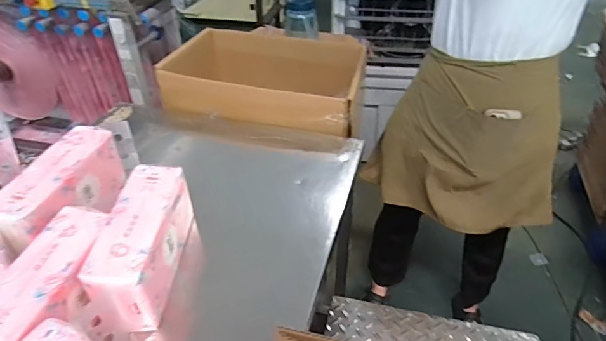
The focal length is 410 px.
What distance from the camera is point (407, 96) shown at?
0.962 m

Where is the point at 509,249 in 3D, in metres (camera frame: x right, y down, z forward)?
(0.859, 0.330, 1.719)

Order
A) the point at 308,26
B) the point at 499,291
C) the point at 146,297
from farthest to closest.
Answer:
the point at 499,291 → the point at 308,26 → the point at 146,297

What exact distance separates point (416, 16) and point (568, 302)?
1.260m

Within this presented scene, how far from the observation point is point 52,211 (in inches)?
27.55

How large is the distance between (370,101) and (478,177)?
1062mm

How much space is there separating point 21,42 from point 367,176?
1517mm

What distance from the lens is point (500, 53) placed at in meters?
0.826

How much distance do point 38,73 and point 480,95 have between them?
177.2cm

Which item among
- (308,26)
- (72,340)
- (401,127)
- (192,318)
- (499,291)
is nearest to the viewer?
(72,340)

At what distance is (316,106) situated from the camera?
1.013m

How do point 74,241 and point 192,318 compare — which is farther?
point 192,318

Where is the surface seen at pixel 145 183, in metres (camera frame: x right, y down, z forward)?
(-0.272, 0.023, 0.718)

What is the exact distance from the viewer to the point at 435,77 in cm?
90.4

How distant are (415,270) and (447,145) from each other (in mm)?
853

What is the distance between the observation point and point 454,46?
0.871m

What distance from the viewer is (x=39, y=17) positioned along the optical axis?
1.567 meters

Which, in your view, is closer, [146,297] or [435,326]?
[146,297]

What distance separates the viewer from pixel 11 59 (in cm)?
175.5

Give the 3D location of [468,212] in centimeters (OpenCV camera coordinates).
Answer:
(40.9, 10.3, 102.1)

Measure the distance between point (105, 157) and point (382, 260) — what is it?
3.165 feet

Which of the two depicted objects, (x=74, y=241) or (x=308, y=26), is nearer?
(x=74, y=241)

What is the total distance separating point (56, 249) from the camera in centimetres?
60.6
